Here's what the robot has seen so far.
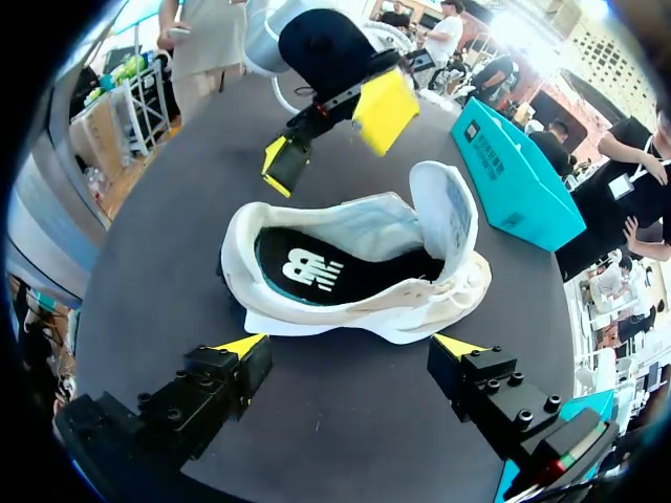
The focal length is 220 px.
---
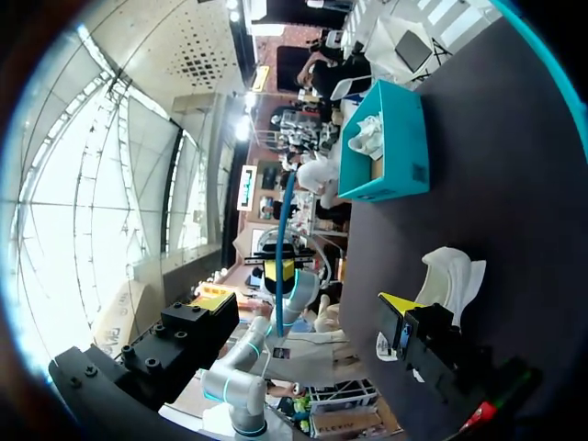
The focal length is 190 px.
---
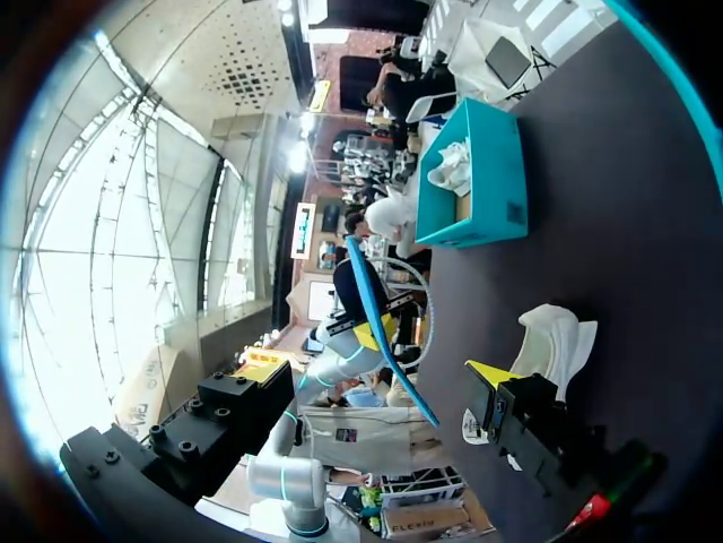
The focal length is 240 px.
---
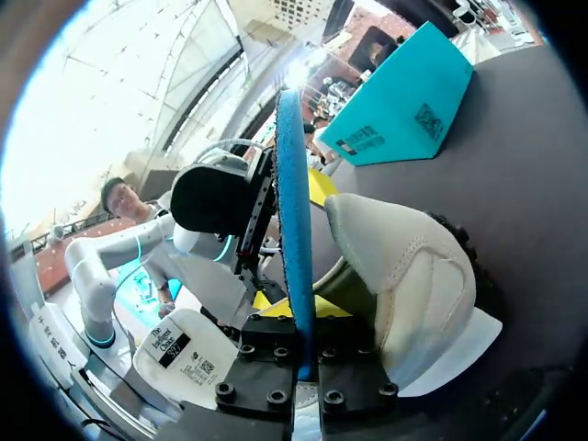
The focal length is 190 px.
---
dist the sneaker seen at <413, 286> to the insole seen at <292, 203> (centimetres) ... 5
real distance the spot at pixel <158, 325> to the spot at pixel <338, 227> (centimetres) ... 15
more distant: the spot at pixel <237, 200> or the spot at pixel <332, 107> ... spot at pixel <332, 107>
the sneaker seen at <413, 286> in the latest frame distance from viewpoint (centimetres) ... 6
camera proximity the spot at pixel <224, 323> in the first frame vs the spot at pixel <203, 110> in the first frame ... spot at pixel <224, 323> in the first frame
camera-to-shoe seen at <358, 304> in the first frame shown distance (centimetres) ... 13
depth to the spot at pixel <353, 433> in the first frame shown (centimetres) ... 17
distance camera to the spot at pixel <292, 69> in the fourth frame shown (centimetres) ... 486
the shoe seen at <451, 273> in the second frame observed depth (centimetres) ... 23
